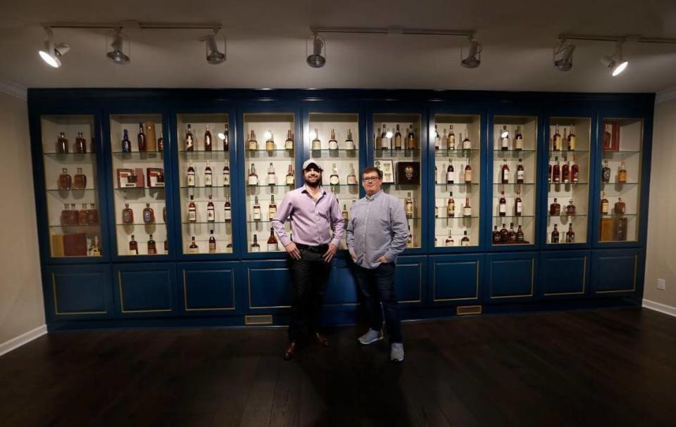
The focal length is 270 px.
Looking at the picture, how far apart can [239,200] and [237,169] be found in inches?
12.7

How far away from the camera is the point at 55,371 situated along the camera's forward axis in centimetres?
221

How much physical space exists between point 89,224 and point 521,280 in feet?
15.7

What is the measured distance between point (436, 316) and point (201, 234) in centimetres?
281

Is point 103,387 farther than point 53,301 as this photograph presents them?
No

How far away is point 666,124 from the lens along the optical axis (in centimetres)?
309

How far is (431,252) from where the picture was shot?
3021 mm

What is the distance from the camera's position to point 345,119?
122 inches

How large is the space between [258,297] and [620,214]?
4387 mm

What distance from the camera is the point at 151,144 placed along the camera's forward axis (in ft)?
9.61

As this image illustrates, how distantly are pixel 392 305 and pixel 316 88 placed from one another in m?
2.25

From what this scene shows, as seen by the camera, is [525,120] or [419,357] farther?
[525,120]

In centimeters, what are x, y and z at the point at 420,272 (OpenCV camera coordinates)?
(90, 65, 301)

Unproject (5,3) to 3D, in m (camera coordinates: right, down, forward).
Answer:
(-1.91, -1.21, 1.57)

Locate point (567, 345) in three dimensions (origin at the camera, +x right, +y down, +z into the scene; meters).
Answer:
(2.08, 1.20, 2.49)

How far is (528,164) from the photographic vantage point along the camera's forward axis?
3.23 meters

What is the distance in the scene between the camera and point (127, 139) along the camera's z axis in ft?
9.47

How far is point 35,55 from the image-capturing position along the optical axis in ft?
7.01

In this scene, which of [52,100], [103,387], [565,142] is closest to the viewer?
[103,387]

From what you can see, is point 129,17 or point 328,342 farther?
point 328,342

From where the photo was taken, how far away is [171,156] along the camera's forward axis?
283 cm

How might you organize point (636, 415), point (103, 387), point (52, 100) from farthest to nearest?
point (52, 100)
point (103, 387)
point (636, 415)

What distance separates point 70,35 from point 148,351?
2550mm
